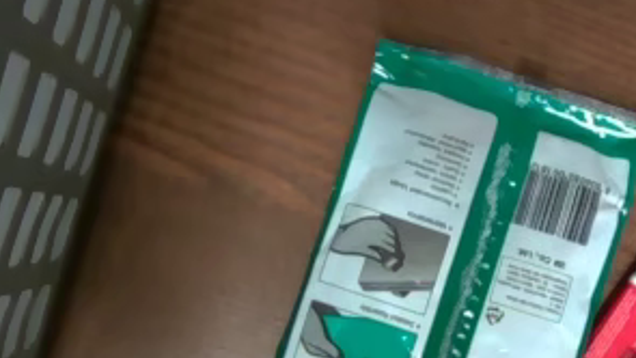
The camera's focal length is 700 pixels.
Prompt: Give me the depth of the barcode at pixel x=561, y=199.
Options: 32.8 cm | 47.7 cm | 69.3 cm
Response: 32.8 cm

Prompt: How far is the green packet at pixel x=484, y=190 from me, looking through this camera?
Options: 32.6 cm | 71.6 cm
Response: 32.6 cm

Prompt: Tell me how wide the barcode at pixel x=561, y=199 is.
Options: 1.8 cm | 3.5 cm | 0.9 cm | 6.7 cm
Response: 3.5 cm

